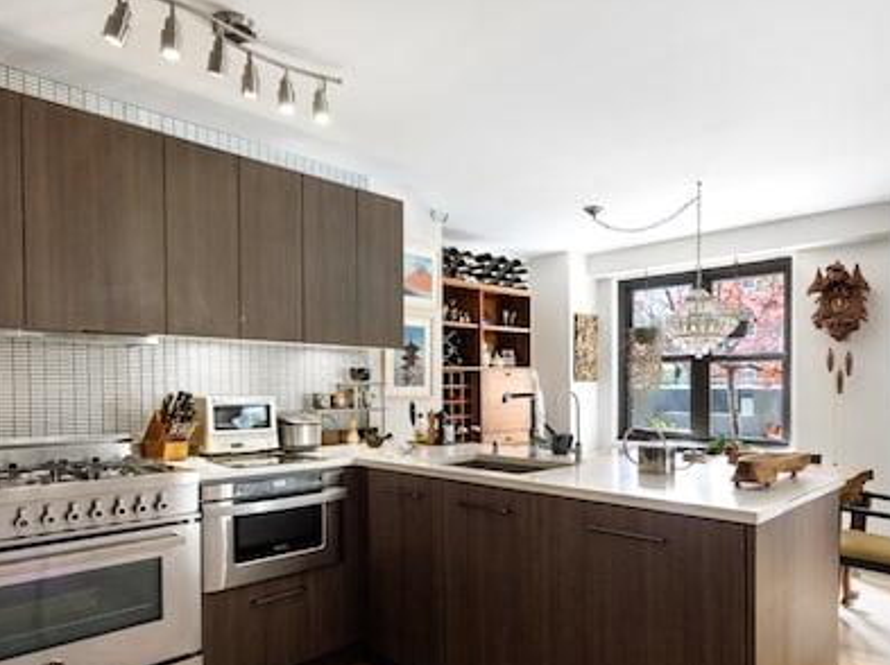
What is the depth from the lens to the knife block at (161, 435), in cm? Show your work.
Opposite edges: (155, 410), (156, 461)
True size across the view ≈ 21.2 cm
Size in the image = √((156 − 155)² + (461 − 410)²) = 51 px
Focal length ≈ 640 px
Distance from the camera = focal length × true size ÷ size in the image = 640 × 21.2 ÷ 51 = 266.0 cm
